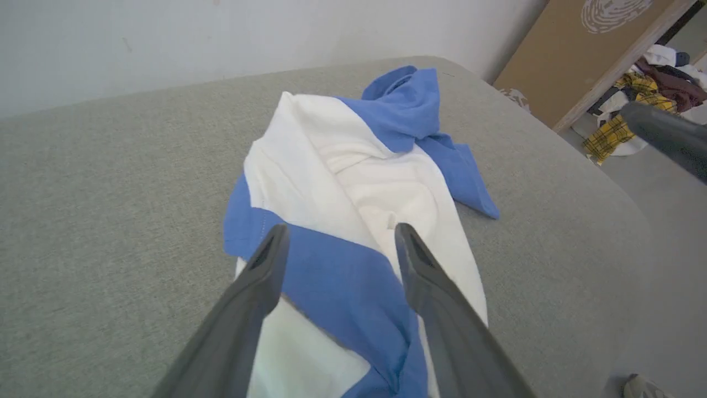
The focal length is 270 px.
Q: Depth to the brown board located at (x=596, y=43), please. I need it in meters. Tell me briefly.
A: The brown board located at (x=596, y=43) sits about 0.692 m away.
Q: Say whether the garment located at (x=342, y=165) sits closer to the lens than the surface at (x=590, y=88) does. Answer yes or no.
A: Yes.
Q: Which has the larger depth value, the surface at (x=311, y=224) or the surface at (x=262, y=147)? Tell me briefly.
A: The more distant is the surface at (x=262, y=147).
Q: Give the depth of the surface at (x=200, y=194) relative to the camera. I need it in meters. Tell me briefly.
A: About 0.209 m.
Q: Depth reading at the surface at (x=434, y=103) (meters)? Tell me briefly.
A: Roughly 0.264 m.
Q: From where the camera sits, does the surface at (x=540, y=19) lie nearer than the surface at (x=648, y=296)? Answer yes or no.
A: No.
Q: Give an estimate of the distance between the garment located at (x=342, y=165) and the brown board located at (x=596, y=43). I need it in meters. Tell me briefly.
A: Looks like 0.889 m.
